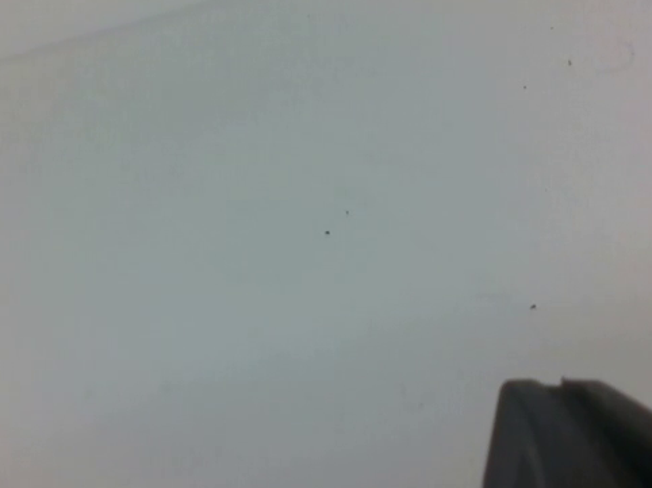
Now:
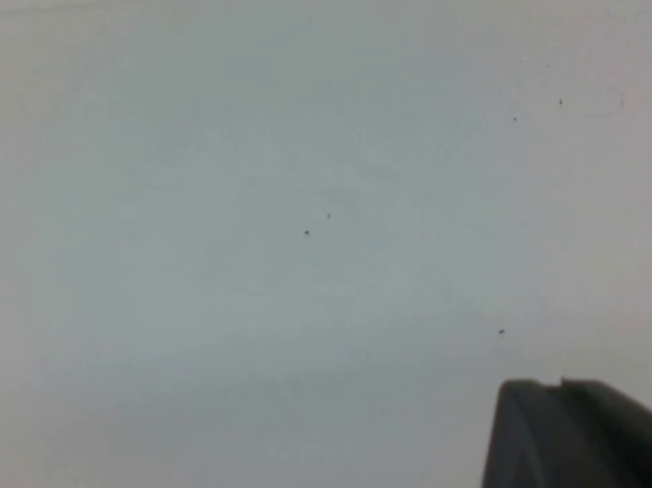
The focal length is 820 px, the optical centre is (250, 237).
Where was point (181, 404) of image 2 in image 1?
[219, 423]
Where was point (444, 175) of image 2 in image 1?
[457, 155]
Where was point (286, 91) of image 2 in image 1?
[291, 93]
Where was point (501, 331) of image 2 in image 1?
[532, 307]
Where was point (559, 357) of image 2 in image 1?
[592, 327]
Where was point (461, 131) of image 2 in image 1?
[471, 109]
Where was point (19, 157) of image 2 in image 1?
[39, 196]
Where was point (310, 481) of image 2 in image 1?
[353, 485]
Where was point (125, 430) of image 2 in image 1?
[166, 455]
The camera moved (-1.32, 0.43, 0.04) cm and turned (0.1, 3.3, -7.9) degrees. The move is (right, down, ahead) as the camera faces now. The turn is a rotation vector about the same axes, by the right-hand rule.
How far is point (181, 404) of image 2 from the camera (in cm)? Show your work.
In image 1: (219, 423)
Lens distortion: small
Without the rotation = (219, 423) rotated by (-0.1, -3.3, 7.9) degrees = (146, 416)
Shift in x = 146 - 181 = -35 px
Pixels from centre = 146 - 250 = -104 px
Depth = (focal length * move right - pixels from centre * move ahead) / shift = (820 * (-1.32) - (-104) * 0.04) / (-35) = (-1082.4 - (-4.16)) / (-35) = -1078.24 / (-35) = 30.8 cm
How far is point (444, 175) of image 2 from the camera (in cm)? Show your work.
In image 1: (457, 155)
Lens distortion: small
Without the rotation = (457, 155) rotated by (-0.1, -3.3, 7.9) degrees = (417, 183)
Shift in x = 417 - 444 = -27 px
Pixels from centre = 417 - 250 = 167 px
Depth = (focal length * move right - pixels from centre * move ahead) / shift = (820 * (-1.32) - 167 * 0.04) / (-27) = (-1082.4 - 6.68) / (-27) = -1089.08 / (-27) = 40.3 cm
